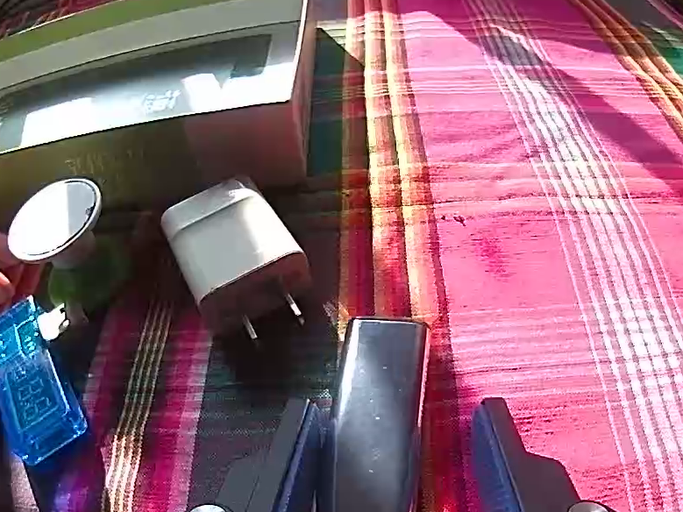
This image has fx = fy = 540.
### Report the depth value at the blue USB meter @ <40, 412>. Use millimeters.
119 millimeters

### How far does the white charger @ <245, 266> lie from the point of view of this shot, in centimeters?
14.0 centimeters

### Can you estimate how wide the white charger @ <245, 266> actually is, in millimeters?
32 millimeters

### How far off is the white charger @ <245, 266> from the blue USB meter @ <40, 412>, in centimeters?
7.0 centimeters

